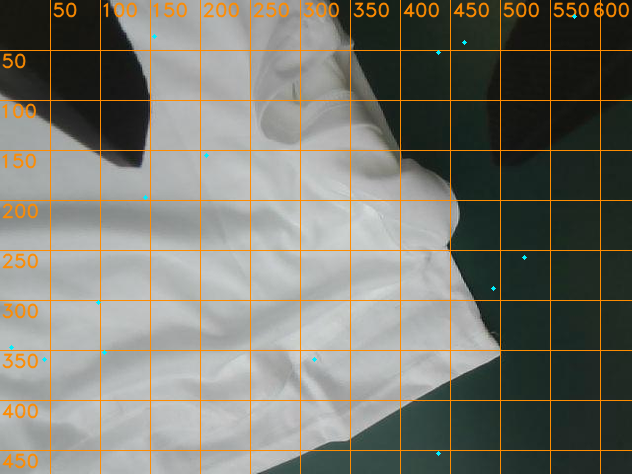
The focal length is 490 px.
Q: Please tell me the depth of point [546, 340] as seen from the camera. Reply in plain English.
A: Point [546, 340] appears at a camera distance of 34.3 cm.
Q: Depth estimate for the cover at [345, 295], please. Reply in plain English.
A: In camera coordinates, the cover at [345, 295] has a depth of 33.6 cm.
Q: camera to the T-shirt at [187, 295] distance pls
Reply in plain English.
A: The T-shirt at [187, 295] lies at roughly 33.5 cm from the camera.
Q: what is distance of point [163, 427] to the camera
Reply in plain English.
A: Measured from the camera, point [163, 427] is 35.6 cm away.
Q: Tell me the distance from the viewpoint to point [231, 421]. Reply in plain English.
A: Along the camera's viewing axis, point [231, 421] is 35.6 cm out.
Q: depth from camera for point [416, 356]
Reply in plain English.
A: The distance from the camera to point [416, 356] is 34.7 cm.
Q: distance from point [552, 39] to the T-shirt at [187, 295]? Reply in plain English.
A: The direct distance between point [552, 39] and the T-shirt at [187, 295] works out to 28.5 cm.
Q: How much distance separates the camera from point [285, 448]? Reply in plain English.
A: The camera sees point [285, 448] at a depth of 36.1 cm.
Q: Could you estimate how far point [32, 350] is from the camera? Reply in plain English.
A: Point [32, 350] has a depth from the camera of 34.2 cm.
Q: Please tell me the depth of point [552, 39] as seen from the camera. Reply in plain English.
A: Point [552, 39] sits 9.1 cm from the camera.
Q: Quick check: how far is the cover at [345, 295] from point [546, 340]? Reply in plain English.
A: The segment joining the cover at [345, 295] and point [546, 340] has a length of 14.4 cm.
